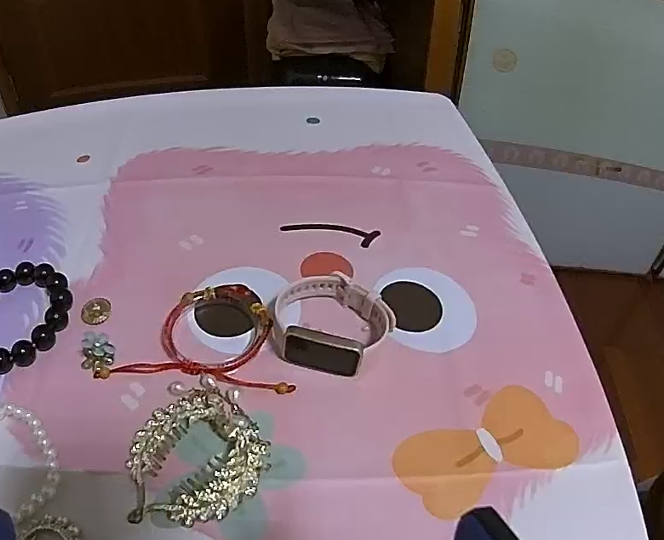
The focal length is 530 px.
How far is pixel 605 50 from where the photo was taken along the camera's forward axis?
0.892 meters

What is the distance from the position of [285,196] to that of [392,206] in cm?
8.1

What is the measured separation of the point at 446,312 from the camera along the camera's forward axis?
0.323m

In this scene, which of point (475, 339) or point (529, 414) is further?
point (475, 339)

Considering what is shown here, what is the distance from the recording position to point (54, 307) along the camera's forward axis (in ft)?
0.948

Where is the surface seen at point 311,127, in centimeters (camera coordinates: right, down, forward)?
(-1.5, -13.2, 47.1)

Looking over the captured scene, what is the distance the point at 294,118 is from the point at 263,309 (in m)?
0.243

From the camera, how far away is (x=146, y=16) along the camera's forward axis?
4.562 feet

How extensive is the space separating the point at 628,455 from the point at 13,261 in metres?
1.203

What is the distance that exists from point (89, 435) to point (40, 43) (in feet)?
5.275

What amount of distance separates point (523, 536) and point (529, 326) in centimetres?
13.8

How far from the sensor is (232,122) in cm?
47.1

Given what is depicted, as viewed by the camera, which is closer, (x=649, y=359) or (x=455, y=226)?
(x=455, y=226)

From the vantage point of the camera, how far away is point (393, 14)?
1.119 m

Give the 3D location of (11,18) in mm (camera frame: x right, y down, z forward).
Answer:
(-944, -854, 1288)

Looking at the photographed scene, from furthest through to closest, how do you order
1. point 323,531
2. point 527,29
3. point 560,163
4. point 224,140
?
point 560,163, point 527,29, point 224,140, point 323,531

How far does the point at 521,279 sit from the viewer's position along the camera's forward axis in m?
0.351

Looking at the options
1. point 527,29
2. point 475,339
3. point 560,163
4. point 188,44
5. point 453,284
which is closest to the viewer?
point 475,339

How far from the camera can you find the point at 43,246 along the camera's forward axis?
34.0 cm

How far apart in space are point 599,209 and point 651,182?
0.543 feet

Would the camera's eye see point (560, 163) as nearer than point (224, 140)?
No

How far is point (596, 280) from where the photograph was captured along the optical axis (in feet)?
4.477

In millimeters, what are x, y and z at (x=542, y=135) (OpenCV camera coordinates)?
(461, -302, 1045)
